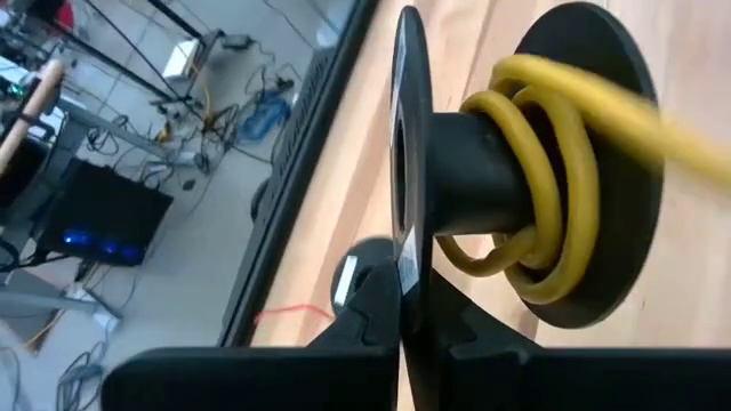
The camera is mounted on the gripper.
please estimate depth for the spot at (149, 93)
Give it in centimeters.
266.6 centimeters
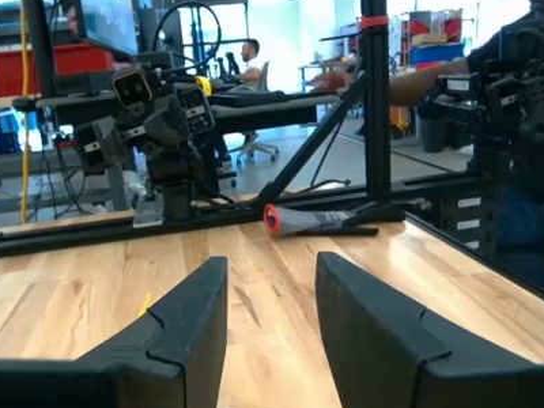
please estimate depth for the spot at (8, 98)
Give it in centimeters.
193.2 centimeters
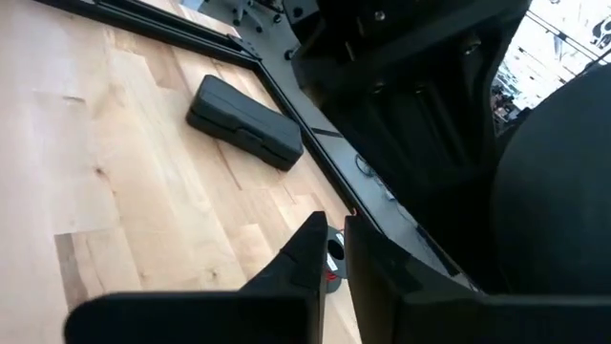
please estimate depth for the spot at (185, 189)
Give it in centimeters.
31.2 centimeters
